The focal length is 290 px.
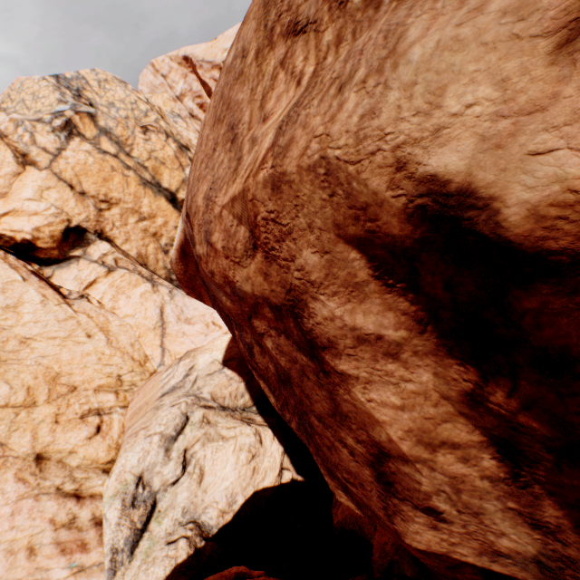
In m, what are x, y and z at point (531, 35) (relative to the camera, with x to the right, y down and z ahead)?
(1.06, -1.11, 1.27)

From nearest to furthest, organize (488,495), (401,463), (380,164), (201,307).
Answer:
1. (380,164)
2. (488,495)
3. (401,463)
4. (201,307)

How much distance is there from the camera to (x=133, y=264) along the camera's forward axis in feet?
64.0

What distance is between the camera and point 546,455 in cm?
193

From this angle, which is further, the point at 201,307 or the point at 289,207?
the point at 201,307

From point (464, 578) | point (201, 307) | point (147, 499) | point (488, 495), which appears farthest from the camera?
point (201, 307)

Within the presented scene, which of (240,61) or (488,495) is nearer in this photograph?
(488,495)

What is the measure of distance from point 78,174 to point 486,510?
985 inches

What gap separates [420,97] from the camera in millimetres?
1684

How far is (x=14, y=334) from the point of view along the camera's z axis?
1380 cm

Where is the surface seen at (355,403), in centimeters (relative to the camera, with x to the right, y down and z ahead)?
(65, 112, 286)

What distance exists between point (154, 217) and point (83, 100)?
10556mm

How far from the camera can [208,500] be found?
1074 centimetres

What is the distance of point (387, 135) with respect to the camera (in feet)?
5.78

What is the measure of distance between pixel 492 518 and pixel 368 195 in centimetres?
291

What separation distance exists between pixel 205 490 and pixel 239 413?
3.30 meters

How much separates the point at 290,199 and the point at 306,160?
36 cm

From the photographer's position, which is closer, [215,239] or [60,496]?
[215,239]

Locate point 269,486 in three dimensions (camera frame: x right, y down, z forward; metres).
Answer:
(-0.85, 8.15, 12.05)

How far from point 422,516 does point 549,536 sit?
1017mm

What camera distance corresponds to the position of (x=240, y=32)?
12.3ft

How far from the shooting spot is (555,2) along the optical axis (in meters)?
1.21

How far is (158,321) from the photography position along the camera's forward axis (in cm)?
1809
